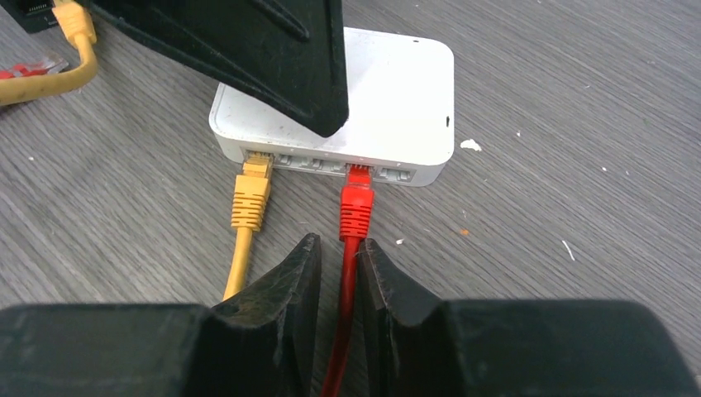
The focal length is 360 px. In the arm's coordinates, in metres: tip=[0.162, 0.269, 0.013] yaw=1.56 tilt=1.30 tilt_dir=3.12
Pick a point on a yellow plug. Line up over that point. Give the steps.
Yellow plug: pixel (251, 189)
Spot straight below the gripper: (338, 248)
Offset right in the picture ≈ -0.036 m
Offset up in the picture ≈ 0.019 m
Picture right, in the arm's axes = (cos(yaw), sin(yaw)) = (cos(1.56), sin(1.56)) = (0.011, 1.000)
Picture up, in the arm's axes = (-sin(yaw), cos(yaw)) = (-1.000, 0.011)
Move = offset right × picture right + offset up × picture up = -0.036 × (0.011, 1.000) + 0.019 × (-1.000, 0.011) = (-0.019, -0.036) m
Goal = tip + move = (0.162, 0.269) + (-0.019, -0.036) = (0.143, 0.233) m
Distance to move = √((-0.019)² + (-0.036)²) = 0.041 m
Already lined up (within 0.02 m)? 0.041 ≥ 0.02, so no
